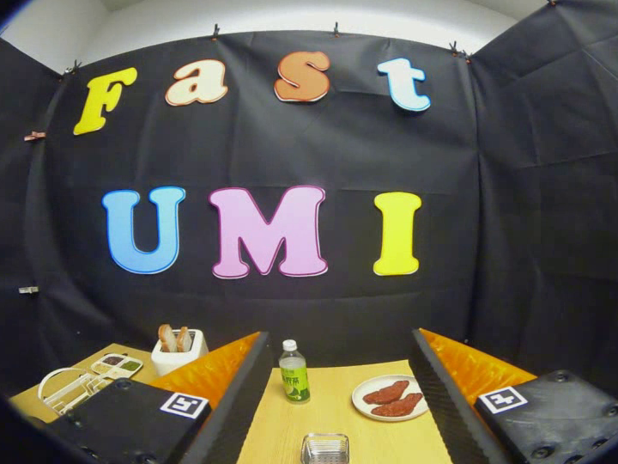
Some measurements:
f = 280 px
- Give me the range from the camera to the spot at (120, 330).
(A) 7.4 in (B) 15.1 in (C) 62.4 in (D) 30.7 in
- D
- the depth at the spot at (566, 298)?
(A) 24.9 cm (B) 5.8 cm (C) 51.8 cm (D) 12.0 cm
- C
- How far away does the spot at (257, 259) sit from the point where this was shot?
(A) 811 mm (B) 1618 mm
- A
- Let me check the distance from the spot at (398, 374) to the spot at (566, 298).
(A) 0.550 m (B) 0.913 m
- A
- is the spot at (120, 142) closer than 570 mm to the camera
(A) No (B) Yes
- A
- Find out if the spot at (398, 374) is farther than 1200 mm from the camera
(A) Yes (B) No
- B
